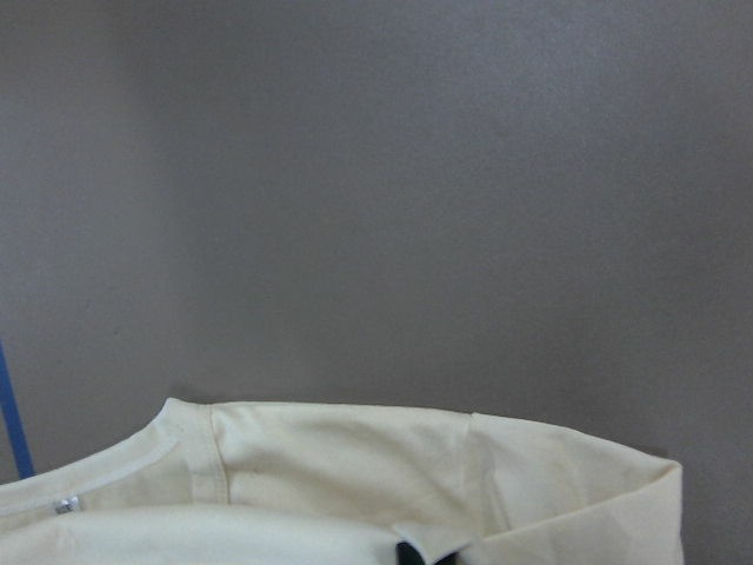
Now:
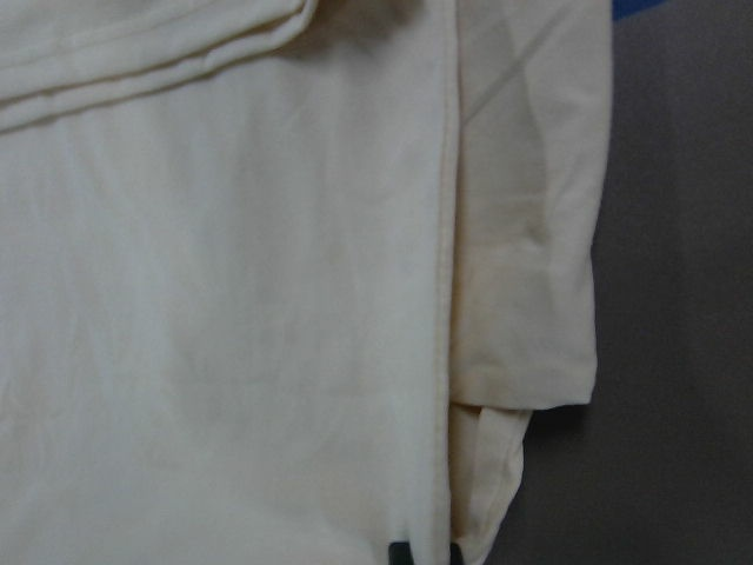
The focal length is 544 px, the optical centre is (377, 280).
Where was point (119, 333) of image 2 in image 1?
out of view
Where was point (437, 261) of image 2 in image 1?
out of view
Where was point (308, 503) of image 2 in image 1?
out of view
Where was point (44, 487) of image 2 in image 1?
out of view
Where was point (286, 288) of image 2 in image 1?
out of view
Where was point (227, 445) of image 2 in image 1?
out of view
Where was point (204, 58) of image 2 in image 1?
out of view
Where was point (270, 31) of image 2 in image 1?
out of view
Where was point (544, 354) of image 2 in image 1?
out of view
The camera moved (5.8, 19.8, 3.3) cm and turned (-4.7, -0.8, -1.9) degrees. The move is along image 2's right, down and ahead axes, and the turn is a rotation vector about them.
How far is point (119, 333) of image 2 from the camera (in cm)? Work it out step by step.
Same point in image 1: out of view, so can't triangulate
Estimated depth ≈ 22.0 cm
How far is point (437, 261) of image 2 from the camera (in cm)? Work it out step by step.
Same point in image 1: out of view, so can't triangulate
Estimated depth ≈ 17.4 cm
